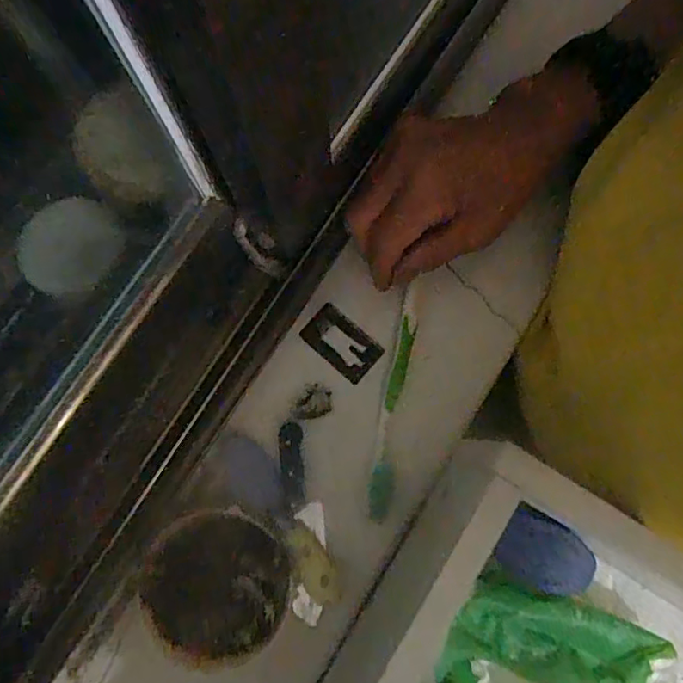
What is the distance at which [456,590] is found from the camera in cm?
25.1

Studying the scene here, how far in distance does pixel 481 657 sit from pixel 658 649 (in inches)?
4.16

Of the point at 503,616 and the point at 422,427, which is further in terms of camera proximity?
the point at 422,427

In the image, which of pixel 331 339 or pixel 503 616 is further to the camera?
pixel 331 339

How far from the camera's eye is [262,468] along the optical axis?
335mm

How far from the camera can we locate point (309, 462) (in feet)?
1.113

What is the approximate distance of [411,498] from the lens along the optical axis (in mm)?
329

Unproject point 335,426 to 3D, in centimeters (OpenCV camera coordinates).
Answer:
(-0.3, 5.2, 34.7)

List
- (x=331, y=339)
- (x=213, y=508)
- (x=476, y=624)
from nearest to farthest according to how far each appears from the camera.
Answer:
(x=476, y=624) → (x=213, y=508) → (x=331, y=339)

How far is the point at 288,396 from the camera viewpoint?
1.142ft

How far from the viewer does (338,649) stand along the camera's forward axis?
0.323 meters

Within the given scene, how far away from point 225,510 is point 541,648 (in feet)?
0.609

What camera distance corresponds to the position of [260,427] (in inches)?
13.44

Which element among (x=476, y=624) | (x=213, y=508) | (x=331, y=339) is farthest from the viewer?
(x=331, y=339)

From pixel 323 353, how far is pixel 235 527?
0.378 ft

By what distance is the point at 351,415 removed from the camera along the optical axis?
1.143 feet

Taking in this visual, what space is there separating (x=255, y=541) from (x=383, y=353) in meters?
0.134

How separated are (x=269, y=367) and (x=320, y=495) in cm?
8.3

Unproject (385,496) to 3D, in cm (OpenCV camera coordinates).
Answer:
(2.6, 9.0, 32.8)

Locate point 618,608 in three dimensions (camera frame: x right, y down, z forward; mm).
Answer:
(166, 160, 338)

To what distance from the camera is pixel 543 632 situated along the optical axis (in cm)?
30.0

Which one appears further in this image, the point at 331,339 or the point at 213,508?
the point at 331,339

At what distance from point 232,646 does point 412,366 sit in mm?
191
